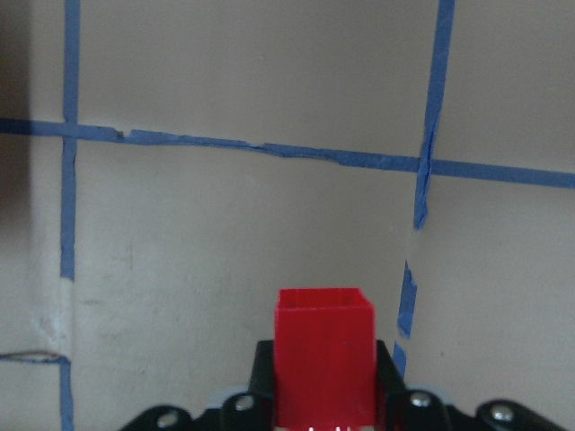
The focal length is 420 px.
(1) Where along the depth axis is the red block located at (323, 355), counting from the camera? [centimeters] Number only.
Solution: 12.9
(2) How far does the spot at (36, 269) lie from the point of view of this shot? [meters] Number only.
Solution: 0.296
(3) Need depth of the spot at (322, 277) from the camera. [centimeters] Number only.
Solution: 28.8
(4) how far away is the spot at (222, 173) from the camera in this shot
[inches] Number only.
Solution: 11.0
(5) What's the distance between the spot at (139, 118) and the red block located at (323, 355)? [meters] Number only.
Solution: 0.213
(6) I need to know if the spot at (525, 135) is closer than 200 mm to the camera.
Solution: No
